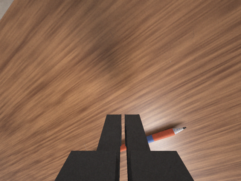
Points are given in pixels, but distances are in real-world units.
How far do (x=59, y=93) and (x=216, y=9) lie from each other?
0.180 metres

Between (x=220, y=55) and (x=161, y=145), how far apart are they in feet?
0.431

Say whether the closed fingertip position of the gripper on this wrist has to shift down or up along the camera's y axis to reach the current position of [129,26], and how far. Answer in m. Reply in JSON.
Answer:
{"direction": "up", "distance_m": 0.092}

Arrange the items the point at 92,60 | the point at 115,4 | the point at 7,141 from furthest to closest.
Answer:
the point at 7,141
the point at 92,60
the point at 115,4

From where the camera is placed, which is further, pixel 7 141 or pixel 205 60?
pixel 7 141

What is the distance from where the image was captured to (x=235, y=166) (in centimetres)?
15.6

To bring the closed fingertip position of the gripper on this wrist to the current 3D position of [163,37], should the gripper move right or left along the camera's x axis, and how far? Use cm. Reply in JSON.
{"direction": "right", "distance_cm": 3.9}

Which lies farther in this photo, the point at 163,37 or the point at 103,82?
the point at 103,82

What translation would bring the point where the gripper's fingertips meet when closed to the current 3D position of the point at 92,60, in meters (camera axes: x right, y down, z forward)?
(-0.034, -0.065, 0.012)

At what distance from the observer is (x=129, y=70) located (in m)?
0.114

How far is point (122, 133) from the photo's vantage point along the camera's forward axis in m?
0.152

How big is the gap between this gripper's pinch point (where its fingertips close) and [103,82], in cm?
5.1

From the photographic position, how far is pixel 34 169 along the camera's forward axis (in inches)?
8.47

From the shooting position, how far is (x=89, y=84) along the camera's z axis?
0.126 meters

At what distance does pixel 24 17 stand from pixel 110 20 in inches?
3.42

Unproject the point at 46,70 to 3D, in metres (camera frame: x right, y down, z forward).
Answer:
(-0.088, -0.024, 0.124)

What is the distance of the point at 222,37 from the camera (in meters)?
0.094

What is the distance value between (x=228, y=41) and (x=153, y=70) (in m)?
0.069

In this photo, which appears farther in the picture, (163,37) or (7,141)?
(7,141)

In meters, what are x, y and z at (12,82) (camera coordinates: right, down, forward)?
(-0.140, -0.010, 0.135)

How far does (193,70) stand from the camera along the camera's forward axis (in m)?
0.108

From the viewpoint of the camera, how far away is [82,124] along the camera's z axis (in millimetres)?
152

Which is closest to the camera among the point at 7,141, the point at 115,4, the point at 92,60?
the point at 115,4

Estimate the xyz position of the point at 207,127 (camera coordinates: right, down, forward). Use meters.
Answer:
(0.111, 0.047, 0.133)

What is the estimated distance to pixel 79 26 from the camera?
0.102m

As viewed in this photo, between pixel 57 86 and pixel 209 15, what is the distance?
171 millimetres

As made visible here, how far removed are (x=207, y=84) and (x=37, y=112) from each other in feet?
0.724
